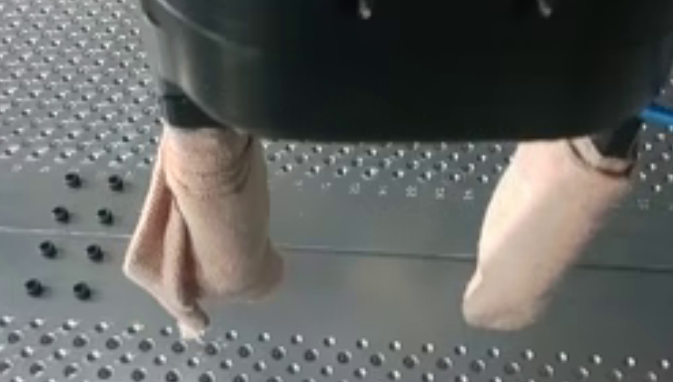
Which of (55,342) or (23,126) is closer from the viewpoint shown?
(55,342)

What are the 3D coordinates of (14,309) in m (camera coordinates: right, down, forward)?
(-0.203, 0.075, 0.522)

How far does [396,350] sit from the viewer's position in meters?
0.51

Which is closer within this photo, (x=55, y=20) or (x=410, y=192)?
(x=410, y=192)

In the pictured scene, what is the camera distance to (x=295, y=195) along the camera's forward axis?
58.7 centimetres

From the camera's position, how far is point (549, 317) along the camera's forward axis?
1.716 ft

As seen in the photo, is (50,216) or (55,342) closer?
(55,342)

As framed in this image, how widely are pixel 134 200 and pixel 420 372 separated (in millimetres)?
236

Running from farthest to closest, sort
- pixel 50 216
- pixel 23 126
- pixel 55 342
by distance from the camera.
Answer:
pixel 23 126
pixel 50 216
pixel 55 342

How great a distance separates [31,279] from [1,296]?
20 mm

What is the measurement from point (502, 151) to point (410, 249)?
11.7 cm

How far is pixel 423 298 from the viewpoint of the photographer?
20.91 inches

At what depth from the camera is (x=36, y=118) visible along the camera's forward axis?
24.98 inches

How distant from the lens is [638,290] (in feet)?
1.76

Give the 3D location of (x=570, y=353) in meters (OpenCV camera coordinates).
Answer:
(0.144, 0.099, 0.506)

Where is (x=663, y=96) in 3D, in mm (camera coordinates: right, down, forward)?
(256, -73, 654)

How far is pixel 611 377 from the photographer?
498 mm

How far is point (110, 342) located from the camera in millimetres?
508

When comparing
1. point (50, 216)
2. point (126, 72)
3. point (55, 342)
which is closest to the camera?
point (55, 342)

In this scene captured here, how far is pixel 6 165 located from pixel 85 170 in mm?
58

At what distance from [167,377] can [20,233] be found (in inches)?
6.15

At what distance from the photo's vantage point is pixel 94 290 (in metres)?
0.53

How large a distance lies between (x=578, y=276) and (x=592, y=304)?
0.87 inches
